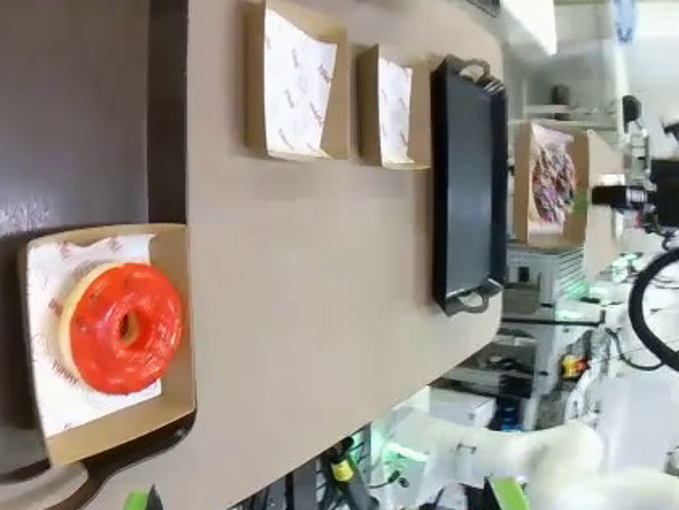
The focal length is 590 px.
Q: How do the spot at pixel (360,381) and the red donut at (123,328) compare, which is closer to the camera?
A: red donut at (123,328)
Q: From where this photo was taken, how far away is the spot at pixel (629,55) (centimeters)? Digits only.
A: 388.0
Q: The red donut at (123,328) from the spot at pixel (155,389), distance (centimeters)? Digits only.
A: 6.8
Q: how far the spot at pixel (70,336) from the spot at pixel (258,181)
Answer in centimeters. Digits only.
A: 24.5
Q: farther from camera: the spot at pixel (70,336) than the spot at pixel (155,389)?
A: No
